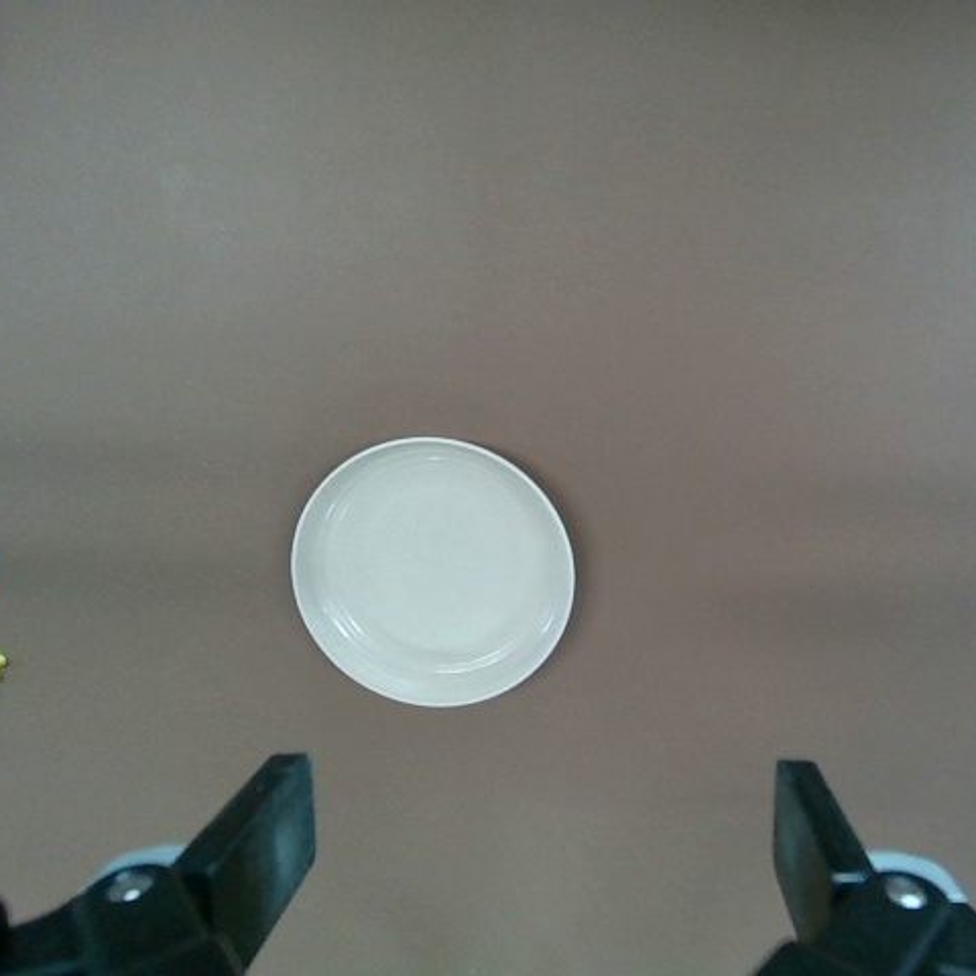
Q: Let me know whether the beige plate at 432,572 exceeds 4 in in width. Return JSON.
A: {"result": true}
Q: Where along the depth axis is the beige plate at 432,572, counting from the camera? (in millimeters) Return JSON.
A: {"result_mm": 572}
